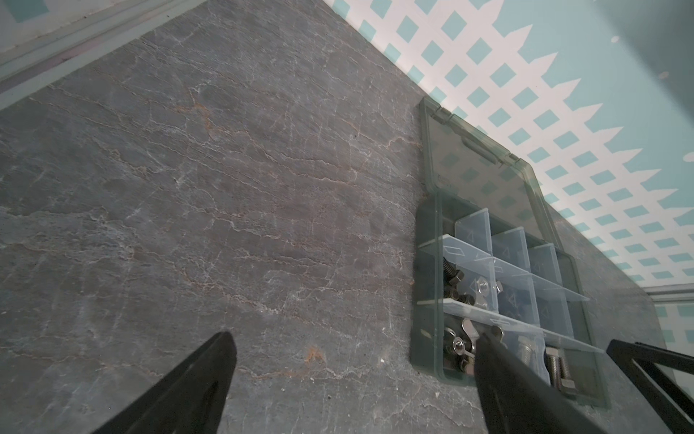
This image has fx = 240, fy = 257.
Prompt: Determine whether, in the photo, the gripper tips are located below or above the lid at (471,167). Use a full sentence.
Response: The gripper tips appear below the lid at (471,167) in the photo.

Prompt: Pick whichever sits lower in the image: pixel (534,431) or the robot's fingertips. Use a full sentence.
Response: Pixel (534,431) is lower in the image.

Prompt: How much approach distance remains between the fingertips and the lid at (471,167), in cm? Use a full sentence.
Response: The gripper's remaining advance to be level with the lid at (471,167) is 35.8 cm.

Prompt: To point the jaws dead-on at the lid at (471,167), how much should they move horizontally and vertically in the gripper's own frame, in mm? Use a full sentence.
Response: The alignment correction needed for the lid at (471,167) in gripper coordinates is 220 mm right and 45 mm down.

